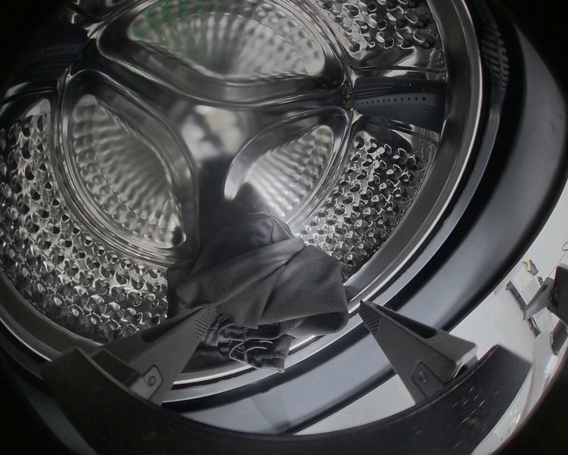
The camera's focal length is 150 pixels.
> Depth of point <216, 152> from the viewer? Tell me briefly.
Looks like 18 cm.
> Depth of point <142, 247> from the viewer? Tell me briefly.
Looks like 21 cm.
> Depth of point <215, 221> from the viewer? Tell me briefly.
Looks like 25 cm.
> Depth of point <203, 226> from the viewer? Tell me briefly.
Looks like 25 cm.
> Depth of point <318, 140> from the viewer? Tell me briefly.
Looks like 26 cm.
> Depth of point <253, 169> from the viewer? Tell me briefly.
Looks like 23 cm.
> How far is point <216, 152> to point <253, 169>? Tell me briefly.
7 cm
